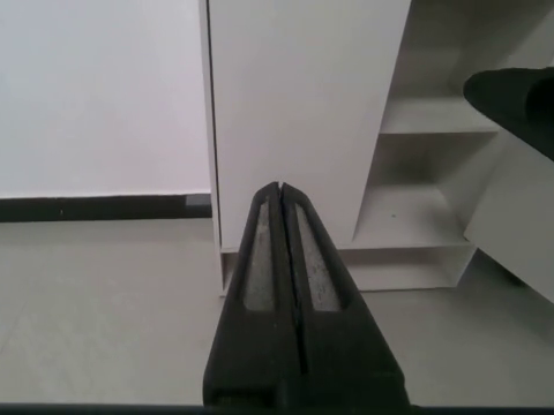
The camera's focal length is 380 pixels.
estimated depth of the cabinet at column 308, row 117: 47.3 centimeters
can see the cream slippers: 0
